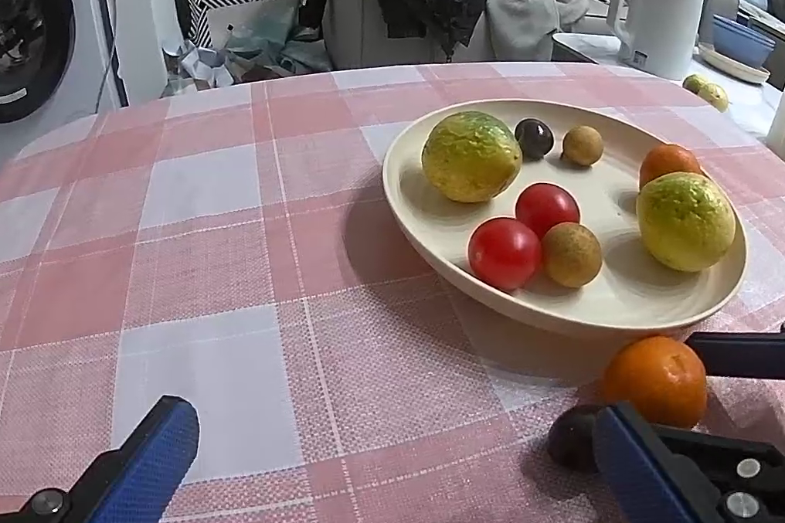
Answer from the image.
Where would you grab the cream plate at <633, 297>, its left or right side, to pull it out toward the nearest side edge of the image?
right
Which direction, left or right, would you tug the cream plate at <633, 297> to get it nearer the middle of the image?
left
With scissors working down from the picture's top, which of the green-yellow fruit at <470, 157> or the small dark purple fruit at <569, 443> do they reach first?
the green-yellow fruit
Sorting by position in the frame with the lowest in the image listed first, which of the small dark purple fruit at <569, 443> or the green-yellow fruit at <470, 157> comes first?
the small dark purple fruit
